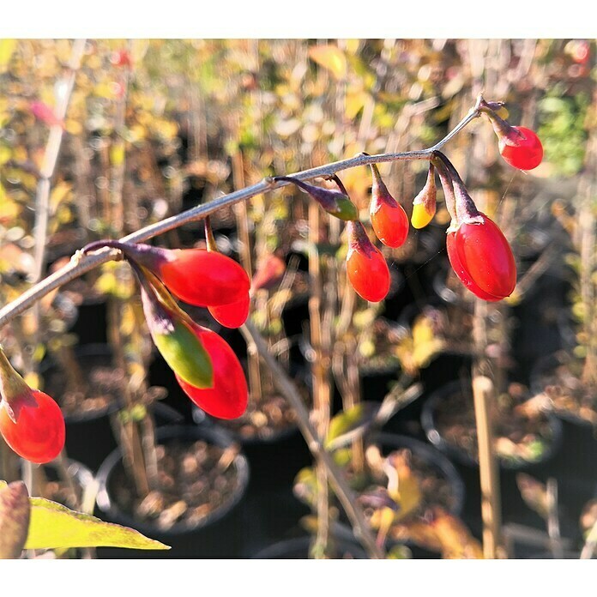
Does the camera see pixel x=237, y=380 from a shorter distance than the twig located at x=316, y=446?
a. No
b. Yes
b
Report the depth value at pixel x=173, y=277.
a. 48.5 cm
b. 24.7 cm
c. 12.6 cm
b
Out of pixel x=368, y=287 and pixel x=199, y=282, which is closer in?
a. pixel x=199, y=282
b. pixel x=368, y=287
a
Distance, the twig located at x=316, y=446 to pixel x=368, y=287?
a. 7.1 cm
b. 15.1 cm
b
Find the real distance, not the image one, between pixel x=173, y=277 and pixel x=199, y=282.
0.8 cm.
